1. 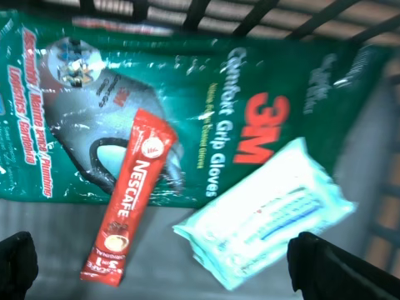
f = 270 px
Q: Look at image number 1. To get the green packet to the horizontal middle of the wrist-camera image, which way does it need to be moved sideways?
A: Right
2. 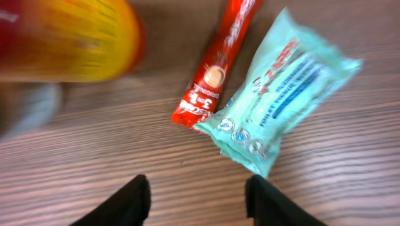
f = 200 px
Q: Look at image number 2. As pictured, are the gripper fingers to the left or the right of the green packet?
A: Left
